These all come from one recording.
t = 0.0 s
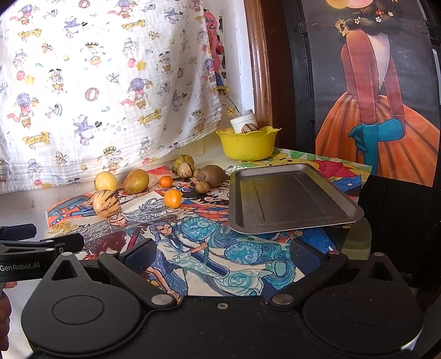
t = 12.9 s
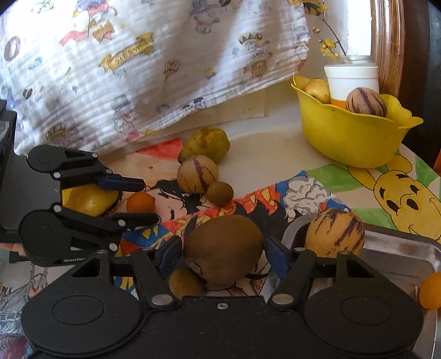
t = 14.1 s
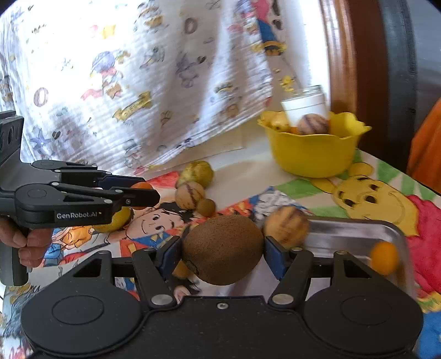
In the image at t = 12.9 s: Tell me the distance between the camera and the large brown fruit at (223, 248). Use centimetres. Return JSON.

{"result_cm": 13.7}

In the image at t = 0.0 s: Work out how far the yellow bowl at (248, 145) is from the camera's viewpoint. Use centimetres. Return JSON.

{"result_cm": 60.1}

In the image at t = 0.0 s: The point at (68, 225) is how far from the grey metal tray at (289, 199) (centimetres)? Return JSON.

{"result_cm": 39.9}

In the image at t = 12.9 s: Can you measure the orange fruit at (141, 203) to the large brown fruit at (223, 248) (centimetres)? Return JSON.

{"result_cm": 11.8}

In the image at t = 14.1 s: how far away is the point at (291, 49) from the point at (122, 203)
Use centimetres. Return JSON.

{"result_cm": 48.4}

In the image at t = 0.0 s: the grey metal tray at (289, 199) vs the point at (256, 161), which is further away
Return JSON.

{"result": "point at (256, 161)"}

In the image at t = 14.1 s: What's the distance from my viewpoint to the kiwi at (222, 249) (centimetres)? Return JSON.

{"result_cm": 12.1}

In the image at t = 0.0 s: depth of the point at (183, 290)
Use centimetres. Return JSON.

{"result_cm": 18.3}

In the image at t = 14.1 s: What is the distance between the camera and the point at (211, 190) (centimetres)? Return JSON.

{"result_cm": 37.5}

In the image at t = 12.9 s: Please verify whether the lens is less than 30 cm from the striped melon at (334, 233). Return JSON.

{"result": true}

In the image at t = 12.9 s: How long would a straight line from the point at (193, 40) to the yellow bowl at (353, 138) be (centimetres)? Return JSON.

{"result_cm": 24.4}

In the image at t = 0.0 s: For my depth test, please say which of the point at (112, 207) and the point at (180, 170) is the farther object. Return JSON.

{"result": "point at (180, 170)"}

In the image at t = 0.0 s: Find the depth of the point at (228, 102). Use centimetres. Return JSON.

{"result_cm": 69.7}

